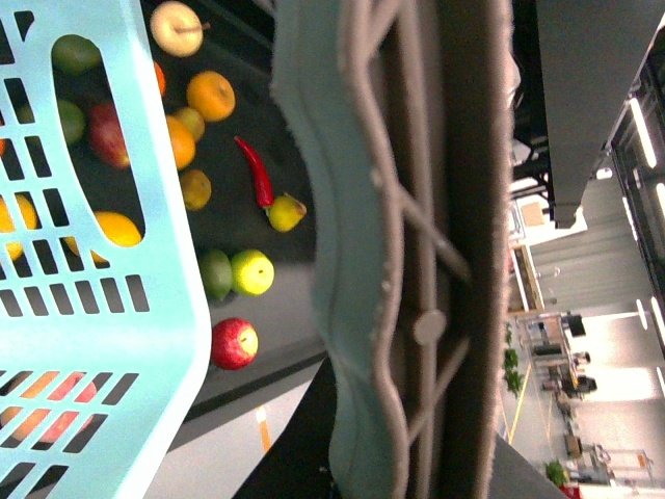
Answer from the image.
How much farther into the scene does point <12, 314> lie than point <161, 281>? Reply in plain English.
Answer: by 62 mm
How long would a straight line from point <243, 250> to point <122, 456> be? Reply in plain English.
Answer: Approximately 592 mm.
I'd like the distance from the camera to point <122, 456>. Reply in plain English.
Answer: 193 mm, roughly.
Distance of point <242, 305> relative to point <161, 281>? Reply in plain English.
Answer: Around 514 mm, point to point.
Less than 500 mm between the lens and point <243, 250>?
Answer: No
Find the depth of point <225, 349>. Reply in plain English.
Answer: Its depth is about 621 mm.
